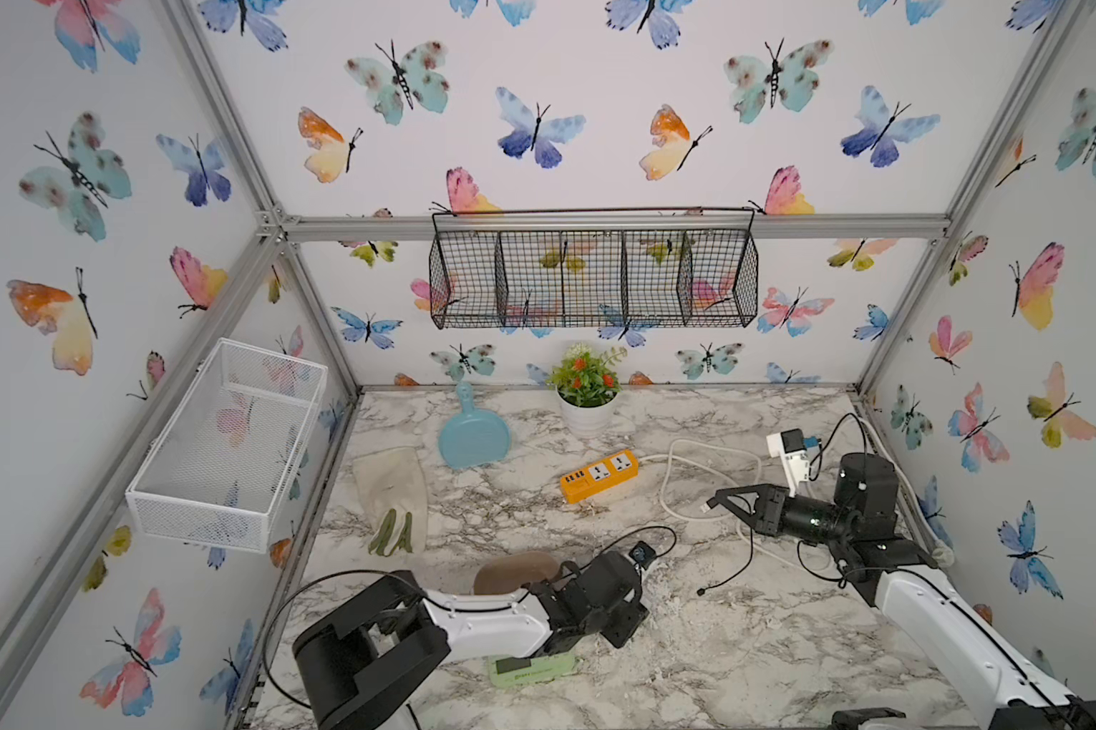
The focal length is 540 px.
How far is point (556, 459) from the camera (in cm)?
111.4
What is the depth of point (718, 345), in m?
1.19
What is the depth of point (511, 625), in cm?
56.4
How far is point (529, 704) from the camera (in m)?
0.81
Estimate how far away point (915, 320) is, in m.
1.09
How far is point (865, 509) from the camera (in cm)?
63.2
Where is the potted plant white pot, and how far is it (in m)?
(585, 422), 1.103 m
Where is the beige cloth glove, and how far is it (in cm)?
(388, 479), 106.4 cm
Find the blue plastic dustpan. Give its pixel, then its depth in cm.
(470, 438), 113.1 cm
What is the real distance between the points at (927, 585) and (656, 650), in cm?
43.7
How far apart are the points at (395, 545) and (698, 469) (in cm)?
59.5
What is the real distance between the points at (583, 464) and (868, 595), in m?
0.59
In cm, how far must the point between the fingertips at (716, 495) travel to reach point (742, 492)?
4.0
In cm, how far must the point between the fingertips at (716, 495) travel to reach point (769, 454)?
9.6
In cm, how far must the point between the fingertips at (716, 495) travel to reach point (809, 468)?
13.1
